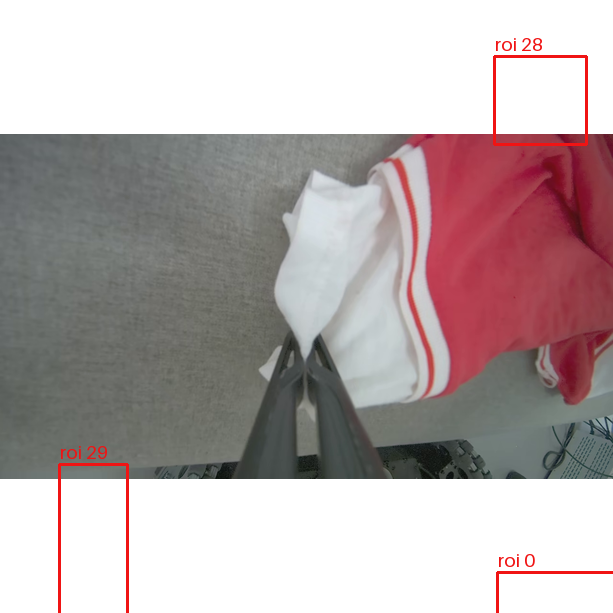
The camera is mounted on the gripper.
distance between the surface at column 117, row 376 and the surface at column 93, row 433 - 0.03 meters
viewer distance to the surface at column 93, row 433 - 0.10 meters
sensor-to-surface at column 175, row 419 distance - 0.10 meters
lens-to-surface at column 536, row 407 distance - 0.21 meters
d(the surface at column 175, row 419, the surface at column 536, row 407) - 0.31 meters
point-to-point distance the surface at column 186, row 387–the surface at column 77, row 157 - 0.10 meters
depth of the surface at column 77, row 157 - 0.08 meters
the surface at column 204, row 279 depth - 0.09 meters
